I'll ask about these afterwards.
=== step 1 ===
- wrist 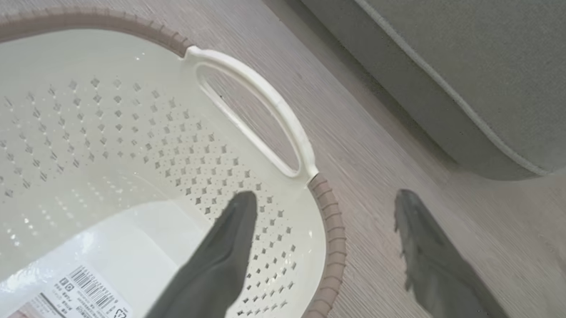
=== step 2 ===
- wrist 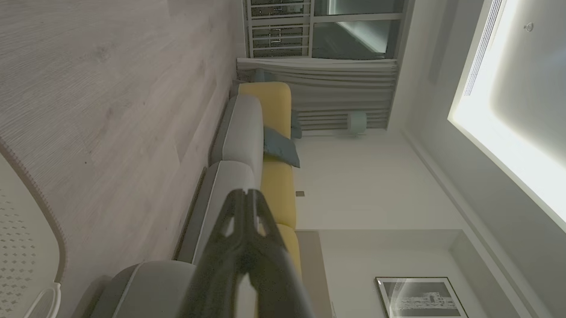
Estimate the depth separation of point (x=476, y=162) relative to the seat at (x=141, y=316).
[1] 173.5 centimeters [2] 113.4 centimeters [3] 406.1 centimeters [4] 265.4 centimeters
4
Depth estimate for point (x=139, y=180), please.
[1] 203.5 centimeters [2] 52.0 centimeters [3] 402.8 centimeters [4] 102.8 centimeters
4
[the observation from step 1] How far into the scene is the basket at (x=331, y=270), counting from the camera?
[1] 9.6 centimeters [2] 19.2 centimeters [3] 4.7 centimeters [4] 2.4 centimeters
2
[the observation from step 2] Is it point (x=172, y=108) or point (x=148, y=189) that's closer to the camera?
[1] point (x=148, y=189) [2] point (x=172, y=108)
1
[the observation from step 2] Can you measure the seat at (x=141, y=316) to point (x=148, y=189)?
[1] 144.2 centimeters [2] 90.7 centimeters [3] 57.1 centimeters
3
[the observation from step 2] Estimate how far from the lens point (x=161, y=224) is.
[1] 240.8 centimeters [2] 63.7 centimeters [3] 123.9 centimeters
3
